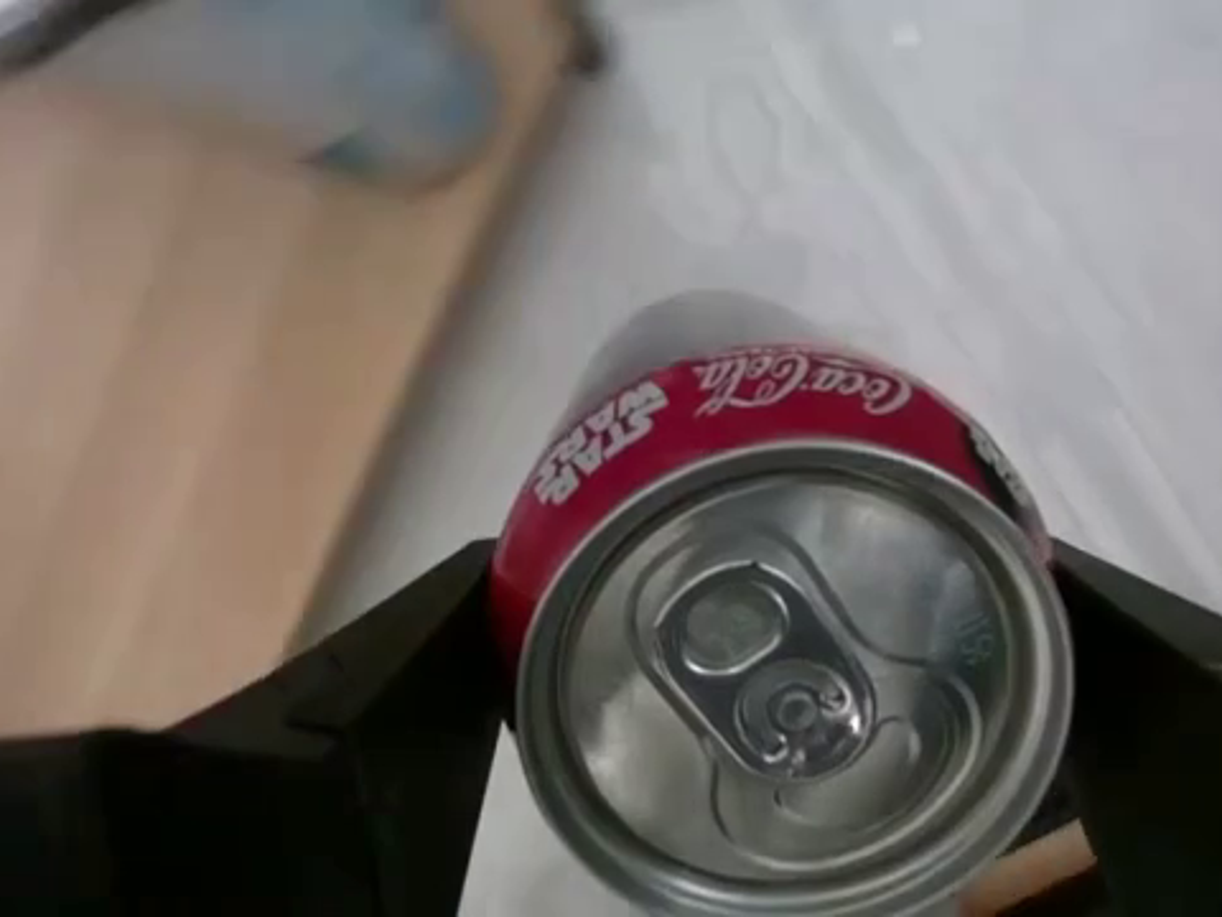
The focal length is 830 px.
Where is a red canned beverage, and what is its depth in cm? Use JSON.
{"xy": [777, 612], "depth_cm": 8.3}
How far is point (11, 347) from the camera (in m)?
0.241
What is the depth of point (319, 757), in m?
0.057
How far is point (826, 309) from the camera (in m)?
0.264
